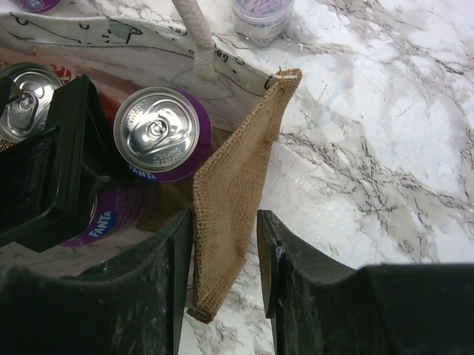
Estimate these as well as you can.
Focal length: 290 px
> How far is the purple beverage can at (161,125) from the end of the gripper fingers? Give it in meters. Round it.
The purple beverage can at (161,125) sits 0.07 m from the gripper's fingertips.
> How far is the canvas bag at (127,55) from the end of the gripper fingers? Give it in meters. Round it.
The canvas bag at (127,55) sits 0.12 m from the gripper's fingertips.
